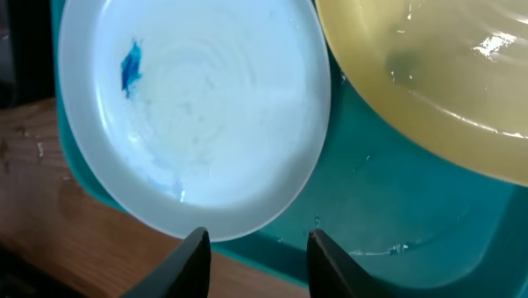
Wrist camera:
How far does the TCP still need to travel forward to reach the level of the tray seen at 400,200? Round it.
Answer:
2 inches
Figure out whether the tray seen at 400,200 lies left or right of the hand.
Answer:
right
